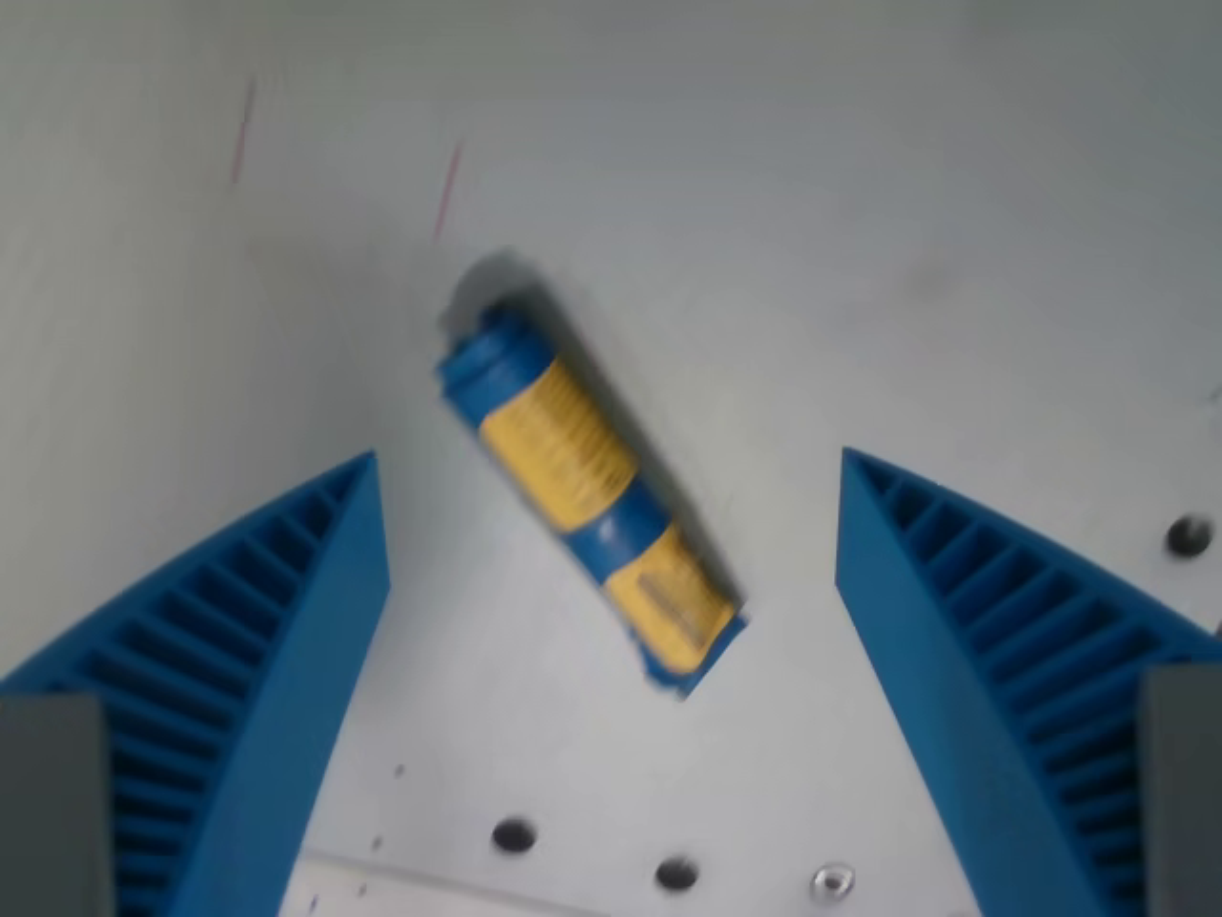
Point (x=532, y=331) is 16 mm above the table.
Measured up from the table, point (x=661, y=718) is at 0 mm.
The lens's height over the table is 376 mm.
